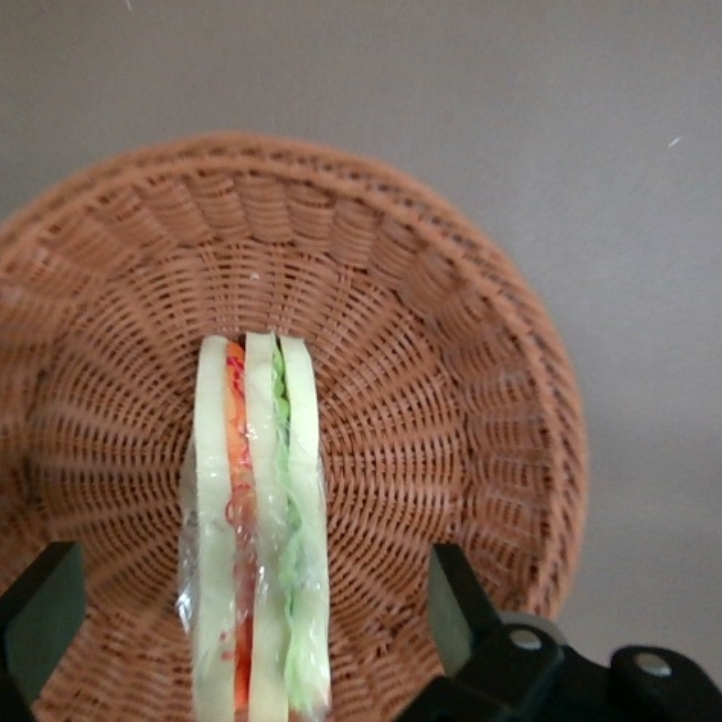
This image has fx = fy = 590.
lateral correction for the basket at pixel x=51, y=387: left
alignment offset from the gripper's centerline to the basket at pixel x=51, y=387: 4.3 inches left, 0.8 inches up
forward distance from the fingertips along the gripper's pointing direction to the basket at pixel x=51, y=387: 5.0 inches
